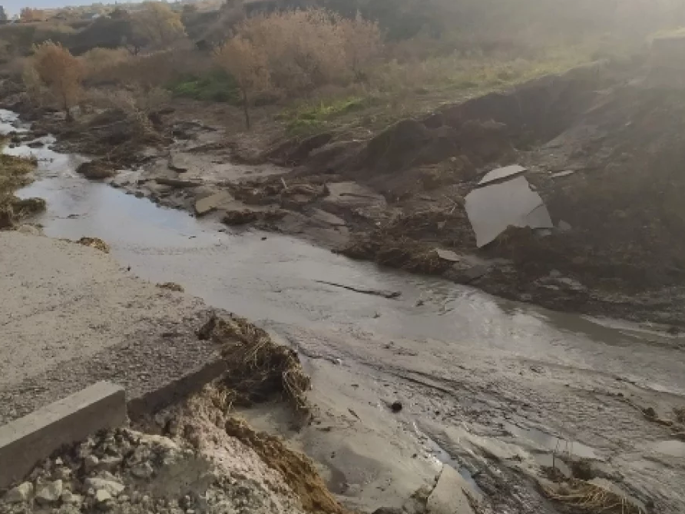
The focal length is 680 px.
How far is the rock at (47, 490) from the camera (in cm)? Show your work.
Opposite edges: (36, 490), (63, 490)
Physical size ≈ 13.6 cm
Apparent size = 63 - 36 = 27 px
Distance = focal length × physical size / apparent size = 680 × 13.6 / 27 = 342.5 cm
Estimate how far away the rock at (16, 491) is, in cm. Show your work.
Opposite edges: (3, 497), (33, 490)
Physical size ≈ 15.2 cm
Apparent size = √((33 - 3)² + (497 - 490)²) = 31 px
Distance = focal length × physical size / apparent size = 680 × 15.2 / 31 = 333.4 cm
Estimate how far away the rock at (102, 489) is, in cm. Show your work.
Opposite edges: (85, 480), (124, 489)
Physical size ≈ 20.7 cm
Apparent size = √((124 - 85)² + (489 - 480)²) = 40 px
Distance = focal length × physical size / apparent size = 680 × 20.7 / 40 = 351.9 cm
